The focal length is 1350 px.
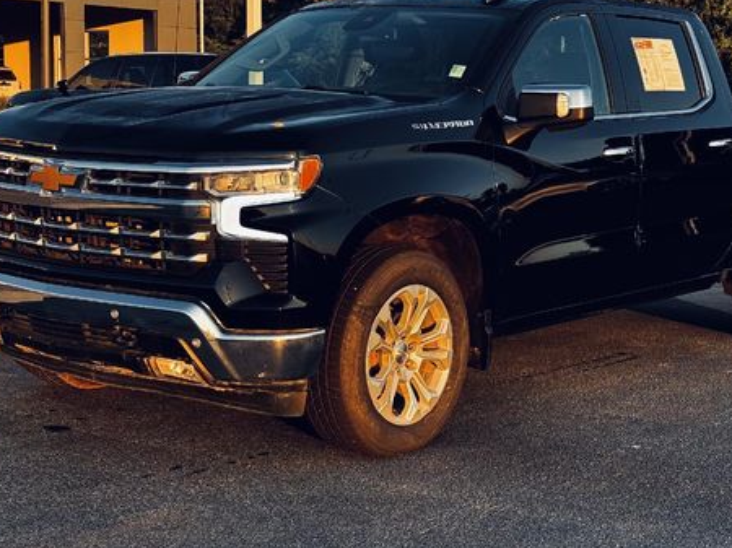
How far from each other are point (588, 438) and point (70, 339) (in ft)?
7.45

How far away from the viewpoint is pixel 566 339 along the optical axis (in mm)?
8337

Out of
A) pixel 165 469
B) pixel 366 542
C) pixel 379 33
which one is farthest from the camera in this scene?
pixel 379 33

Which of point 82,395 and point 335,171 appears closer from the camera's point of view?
point 335,171

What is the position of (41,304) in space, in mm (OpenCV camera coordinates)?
(-1301, 123, 5492)

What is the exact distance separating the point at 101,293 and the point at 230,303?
0.55m

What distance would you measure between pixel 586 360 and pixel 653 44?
1820 millimetres

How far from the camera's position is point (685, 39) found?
7525 millimetres

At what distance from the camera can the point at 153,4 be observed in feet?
163

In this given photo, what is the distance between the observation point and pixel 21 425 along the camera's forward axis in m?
6.13

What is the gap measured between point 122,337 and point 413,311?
121 centimetres

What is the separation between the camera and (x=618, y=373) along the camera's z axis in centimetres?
737

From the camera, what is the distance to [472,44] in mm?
6314

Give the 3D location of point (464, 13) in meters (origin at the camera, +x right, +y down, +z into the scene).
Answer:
(0.48, -1.28, 6.60)

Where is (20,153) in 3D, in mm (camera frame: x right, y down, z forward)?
(-1445, -504, 5717)

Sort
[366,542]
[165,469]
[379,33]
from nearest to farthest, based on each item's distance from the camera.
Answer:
1. [366,542]
2. [165,469]
3. [379,33]

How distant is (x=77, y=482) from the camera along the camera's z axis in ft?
17.4

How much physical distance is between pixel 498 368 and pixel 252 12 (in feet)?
25.4

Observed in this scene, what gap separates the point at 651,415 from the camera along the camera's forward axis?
21.0ft

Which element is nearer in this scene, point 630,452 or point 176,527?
point 176,527

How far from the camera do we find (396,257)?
18.1 ft

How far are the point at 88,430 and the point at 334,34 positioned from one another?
2.29 meters

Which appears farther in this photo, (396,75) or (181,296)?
(396,75)
